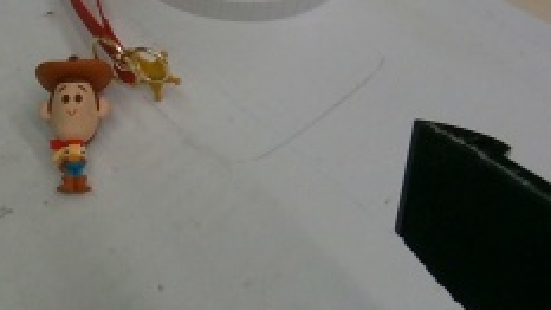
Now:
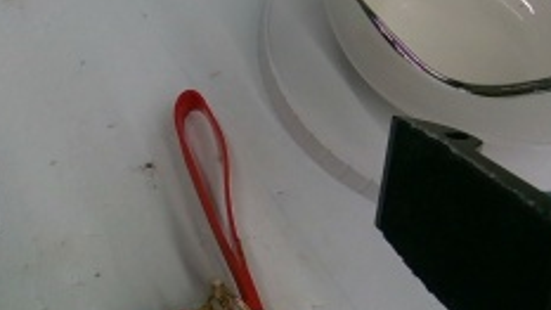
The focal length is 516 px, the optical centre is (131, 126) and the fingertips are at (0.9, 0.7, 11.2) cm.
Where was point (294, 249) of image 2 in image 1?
[149, 42]
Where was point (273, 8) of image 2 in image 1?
out of view
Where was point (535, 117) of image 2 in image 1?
out of view
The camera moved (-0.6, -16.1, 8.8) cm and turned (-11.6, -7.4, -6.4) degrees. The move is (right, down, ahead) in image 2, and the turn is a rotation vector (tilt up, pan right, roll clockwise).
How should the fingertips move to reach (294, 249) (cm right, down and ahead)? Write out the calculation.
Match in image 1: (149, 42)
Lens distortion: small
With the camera's turn undone = (149, 42) rotated by (11.6, 7.4, 6.4) degrees = (236, -66)
Disparity in y = -66 - 249 = -315 px
Pixels from centre = -66 - 126 = -192 px
Depth = (focal length * move down - pixels from centre * move ahead) / disparity = (516 * (-16.1) - (-192) * 8.8) / (-315) = (-8307.6 - (-1689.6)) / (-315) = -6618 / (-315) = 21.0 cm
Right of the camera = (x - centre x) * depth / focal length = (294 - 131) * 21.0 / 516 = 6.6 cm
Down from the camera = (y - centre y) * depth / focal length = (249 - 126) * 21.0 / 516 = 5.0 cm
From the fingertips = (right, down, depth) - fingertips = (6.6, 5.0, 21.0) - (0.9, 0.7, 11.2) = (5.7, 4.3, 9.8) cm
Between the fingers? no
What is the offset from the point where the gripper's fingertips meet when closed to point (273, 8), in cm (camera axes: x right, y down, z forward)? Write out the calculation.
Match in image 1: out of view, so can't triangulate
Estimated depth ≈ 24.9 cm
Right of the camera = (x - centre x) * depth / focal length = (273 - 131) * 24.9 / 516 = 6.9 cm
Down from the camera = (y - centre y) * depth / focal length = (8 - 126) * 24.9 / 516 = -5.7 cm
From the fingertips = (right, down, depth) - fingertips = (6.9, -5.7, 24.9) - (0.9, 0.7, 11.2) = (6.0, -6.4, 13.7) cm
Between the fingers? no
